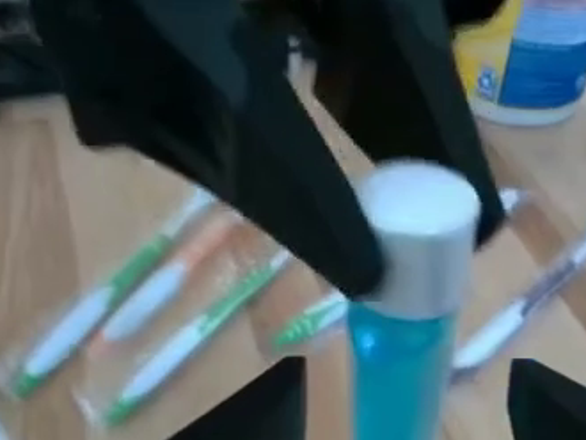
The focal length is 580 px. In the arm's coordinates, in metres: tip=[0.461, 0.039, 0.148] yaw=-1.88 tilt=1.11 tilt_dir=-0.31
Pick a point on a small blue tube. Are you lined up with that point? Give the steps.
Small blue tube: at (405, 355)
Spot straight below the gripper: (404, 421)
Gap right in the image: about -0.001 m
Gap up in the image: about 0.005 m
Image right, in the arm's axes = (cos(yaw), sin(yaw)) = (cos(-1.88), sin(-1.88)) = (-0.304, -0.953)
Image up, in the arm's axes = (-sin(yaw), cos(yaw)) = (0.953, -0.304)
Move = gap right * image right + gap up * image up = -0.001 * (-0.304, -0.953) + 0.005 * (0.953, -0.304) = (0.005, -0.001) m
Goal = tip + move = (0.461, 0.039) + (0.005, -0.001) = (0.466, 0.038) m
Length of the move = sqrt(0.005^2 + (-0.001)^2) = 0.005 m
Lined up (within 0.02 m)? 0.005 < 0.02, so yes
